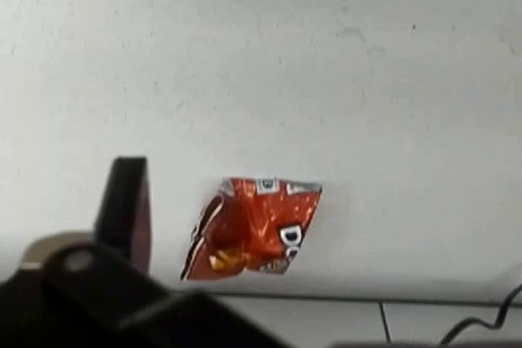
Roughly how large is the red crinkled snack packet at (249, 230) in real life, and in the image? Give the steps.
Actual size ≈ 10.8 cm
Endpoints: (195, 228), (305, 233)
Size in pixels = √((305 - 195)² + (233 - 228)²) = 110 px
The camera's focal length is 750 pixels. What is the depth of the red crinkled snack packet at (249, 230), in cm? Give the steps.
Distance = focal length × actual size / size in pixels = 750 × 10.8 / 110 = 73.6 cm
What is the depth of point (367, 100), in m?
0.70
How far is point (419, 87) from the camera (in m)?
0.69
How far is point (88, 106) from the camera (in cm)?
70.8
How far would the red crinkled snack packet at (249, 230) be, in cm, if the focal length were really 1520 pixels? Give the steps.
Distance = focal length × actual size / size in pixels = 1520 × 10.8 / 110 = 149.2 cm
